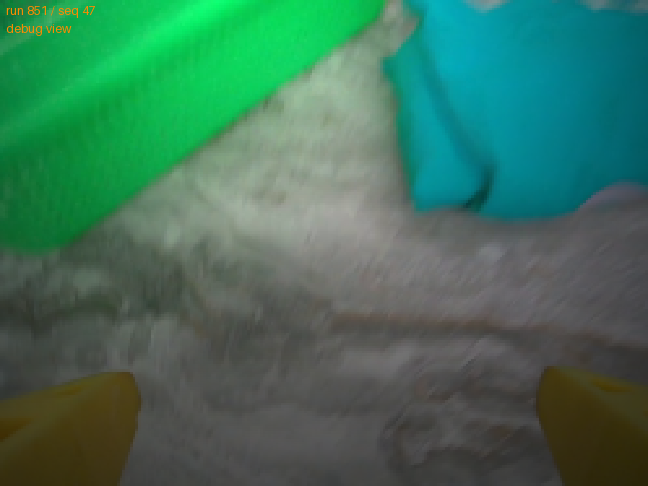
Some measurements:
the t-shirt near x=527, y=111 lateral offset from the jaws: right by 3.5 in
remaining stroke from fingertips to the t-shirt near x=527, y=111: 4.8 in
